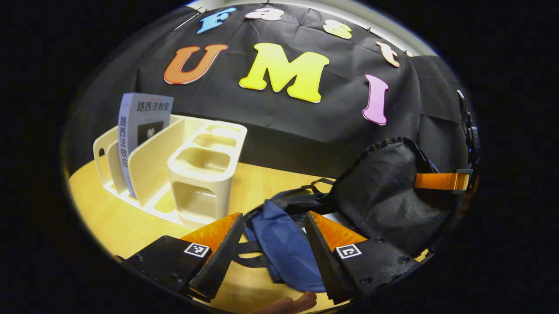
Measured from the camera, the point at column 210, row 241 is 7.6 cm away.
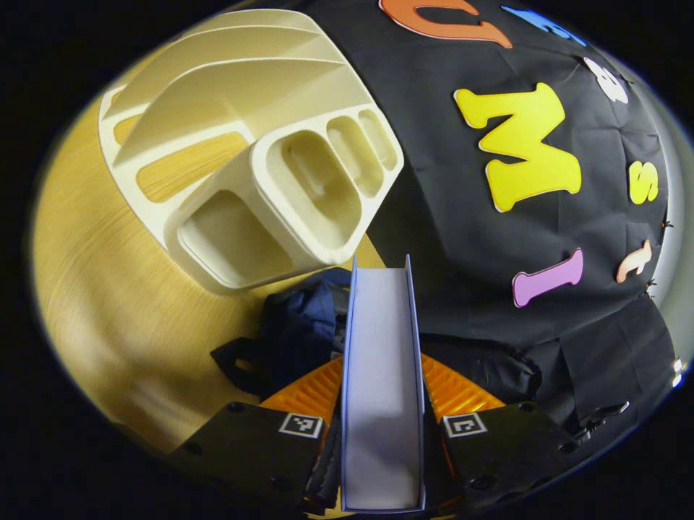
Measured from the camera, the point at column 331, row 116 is 15.5 cm away.
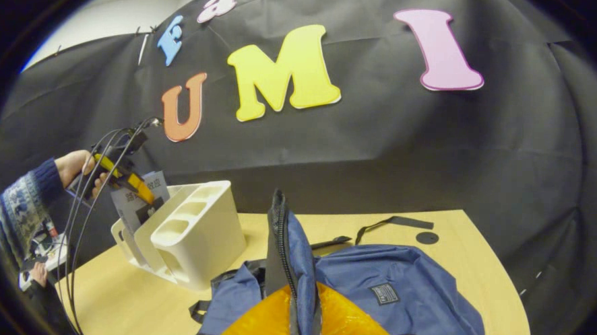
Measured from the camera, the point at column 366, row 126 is 52.4 cm away.
